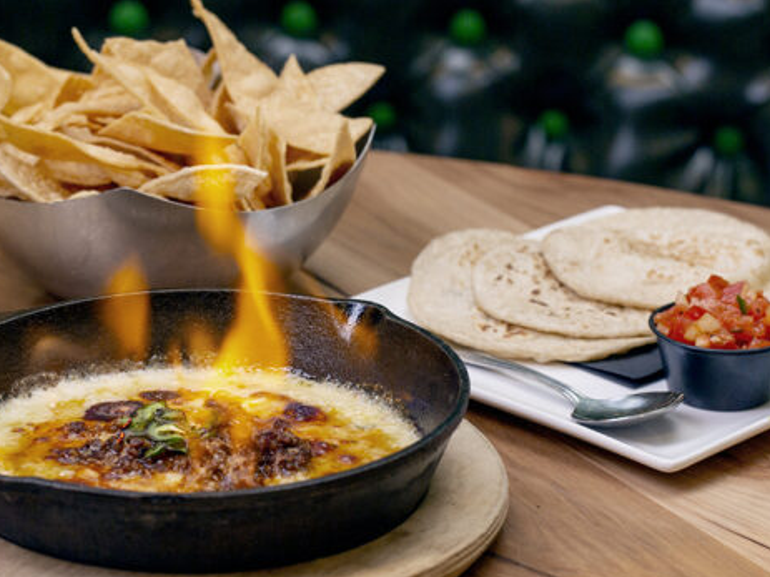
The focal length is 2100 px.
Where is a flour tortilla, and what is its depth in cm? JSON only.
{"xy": [469, 321], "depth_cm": 81.5}
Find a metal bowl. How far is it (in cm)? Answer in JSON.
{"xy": [148, 233], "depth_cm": 79.4}
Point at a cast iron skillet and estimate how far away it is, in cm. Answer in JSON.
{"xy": [168, 514], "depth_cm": 60.6}
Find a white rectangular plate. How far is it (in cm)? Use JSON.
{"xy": [686, 421], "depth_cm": 74.0}
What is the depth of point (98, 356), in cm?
72.5
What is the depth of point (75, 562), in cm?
62.8
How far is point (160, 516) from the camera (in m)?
0.607
